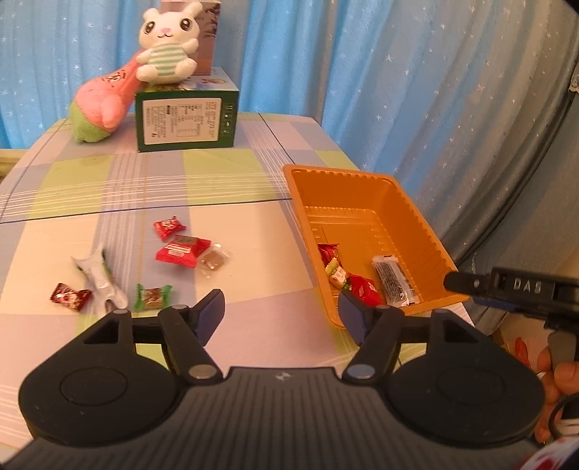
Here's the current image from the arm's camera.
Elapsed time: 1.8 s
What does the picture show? A black gripper reaches over a striped tabletop with small wrapped items, an orange tray and plush toys.
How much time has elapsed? 1.8 s
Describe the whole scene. A table with a striped cloth holds several small wrapped items on the left and an orange tray with more of them on the right. A plush bunny sits on a box at the back, in front of blue curtains. Black gripper parts fill the bottom edge, and a hand is partly visible at the right.
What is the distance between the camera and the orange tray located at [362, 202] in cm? 47.1 centimeters.
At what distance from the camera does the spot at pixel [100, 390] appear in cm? 4.4 centimeters.
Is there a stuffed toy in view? Yes, there is.
